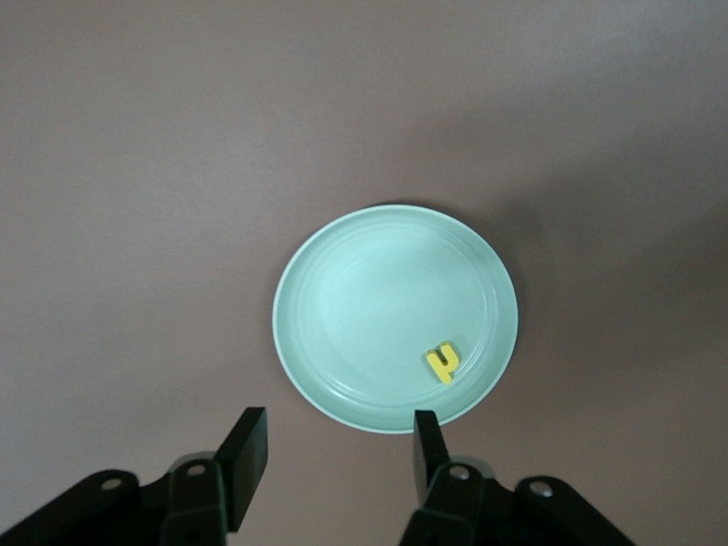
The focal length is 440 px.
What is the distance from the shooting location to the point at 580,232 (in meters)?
0.36

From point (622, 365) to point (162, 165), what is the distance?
1.418ft

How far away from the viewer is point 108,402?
0.41m

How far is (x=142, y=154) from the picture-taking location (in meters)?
0.35

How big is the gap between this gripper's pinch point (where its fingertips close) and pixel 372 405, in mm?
239

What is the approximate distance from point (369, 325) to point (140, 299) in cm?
20.3

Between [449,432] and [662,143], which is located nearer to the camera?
[662,143]

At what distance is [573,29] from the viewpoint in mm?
323

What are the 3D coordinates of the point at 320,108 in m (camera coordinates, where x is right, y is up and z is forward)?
(-0.037, 0.132, 0.342)

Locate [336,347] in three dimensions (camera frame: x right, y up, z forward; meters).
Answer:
(-0.028, -0.062, 0.390)

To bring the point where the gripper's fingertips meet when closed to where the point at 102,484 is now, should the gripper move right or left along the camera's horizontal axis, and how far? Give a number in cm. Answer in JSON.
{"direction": "left", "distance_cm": 5.3}

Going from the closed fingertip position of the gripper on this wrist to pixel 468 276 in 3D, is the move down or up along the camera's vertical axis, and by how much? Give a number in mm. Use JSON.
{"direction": "up", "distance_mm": 63}

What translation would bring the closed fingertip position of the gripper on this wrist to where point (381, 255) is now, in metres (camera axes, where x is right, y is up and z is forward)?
(0.022, 0.081, 0.202)

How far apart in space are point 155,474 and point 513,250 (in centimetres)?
40.4

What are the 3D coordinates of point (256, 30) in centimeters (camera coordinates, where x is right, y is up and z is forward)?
(-8.3, 18.6, 32.9)

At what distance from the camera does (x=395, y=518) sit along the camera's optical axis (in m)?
0.44

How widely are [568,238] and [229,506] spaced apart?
332 mm

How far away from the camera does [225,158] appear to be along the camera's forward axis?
1.161 feet

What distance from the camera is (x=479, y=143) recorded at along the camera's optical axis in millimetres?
346

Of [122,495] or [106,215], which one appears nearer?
[122,495]

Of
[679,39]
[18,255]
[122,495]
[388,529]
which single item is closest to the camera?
[122,495]

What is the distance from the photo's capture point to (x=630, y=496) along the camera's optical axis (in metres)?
0.43

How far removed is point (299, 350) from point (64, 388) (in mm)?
233

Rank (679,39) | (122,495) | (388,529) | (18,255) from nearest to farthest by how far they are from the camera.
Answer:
(122,495) < (679,39) < (18,255) < (388,529)

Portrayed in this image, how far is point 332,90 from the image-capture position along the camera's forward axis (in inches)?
13.33

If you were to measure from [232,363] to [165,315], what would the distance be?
0.07 meters
